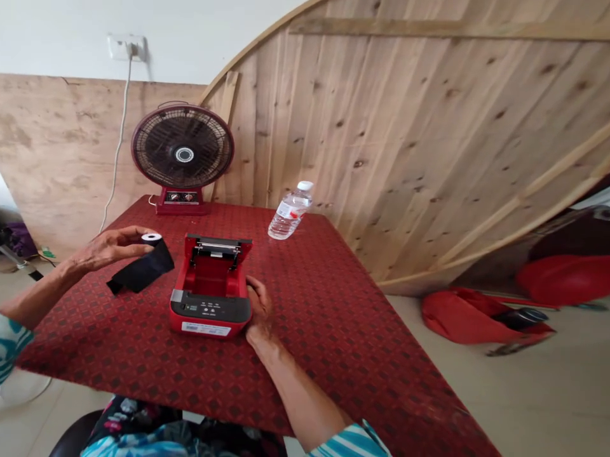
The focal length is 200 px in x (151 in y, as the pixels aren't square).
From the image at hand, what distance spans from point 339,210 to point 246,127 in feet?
2.092

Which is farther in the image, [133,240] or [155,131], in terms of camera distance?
[155,131]

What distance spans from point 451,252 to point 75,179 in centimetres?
201.0

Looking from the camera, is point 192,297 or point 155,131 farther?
point 155,131

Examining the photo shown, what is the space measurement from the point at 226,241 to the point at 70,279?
24.8 centimetres

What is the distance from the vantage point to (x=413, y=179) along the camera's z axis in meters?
1.170

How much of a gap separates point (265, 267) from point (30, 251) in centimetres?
150.0

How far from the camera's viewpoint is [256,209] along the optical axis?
0.802 meters

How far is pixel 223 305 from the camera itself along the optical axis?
0.951 feet

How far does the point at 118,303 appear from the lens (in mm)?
277

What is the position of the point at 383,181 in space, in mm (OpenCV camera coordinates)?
(280, -259, 1114)

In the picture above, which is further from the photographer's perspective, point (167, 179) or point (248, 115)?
point (248, 115)

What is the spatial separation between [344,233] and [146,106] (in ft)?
3.704

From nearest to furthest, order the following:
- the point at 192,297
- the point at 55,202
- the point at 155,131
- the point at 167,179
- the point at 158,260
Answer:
the point at 158,260 → the point at 192,297 → the point at 155,131 → the point at 167,179 → the point at 55,202

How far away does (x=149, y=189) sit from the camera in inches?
28.86

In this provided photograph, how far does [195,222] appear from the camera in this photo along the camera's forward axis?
589mm

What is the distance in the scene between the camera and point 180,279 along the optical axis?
0.306 metres

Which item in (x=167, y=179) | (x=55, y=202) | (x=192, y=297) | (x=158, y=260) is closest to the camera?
(x=158, y=260)

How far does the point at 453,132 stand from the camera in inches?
42.27

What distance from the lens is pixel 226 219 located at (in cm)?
66.3

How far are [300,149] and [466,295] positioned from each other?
1518 millimetres

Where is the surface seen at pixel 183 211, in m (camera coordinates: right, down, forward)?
(-0.376, -0.079, 0.616)

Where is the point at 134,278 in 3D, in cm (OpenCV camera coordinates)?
(-23.0, 10.4, 23.1)
